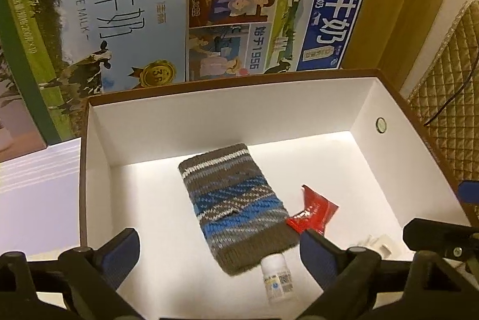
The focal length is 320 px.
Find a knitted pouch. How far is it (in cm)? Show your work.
Pixel: (241, 216)
Endpoints: (199, 223), (270, 188)
Span in the image = √((270 - 199)² + (223 - 188)²) = 79 px
Actual span ≈ 8.8 cm
Depth = focal length × actual span / span in the image = 320 × 8.8 / 79 = 35.6 cm
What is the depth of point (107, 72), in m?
0.339
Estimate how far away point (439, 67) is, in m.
0.671
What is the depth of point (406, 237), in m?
0.153
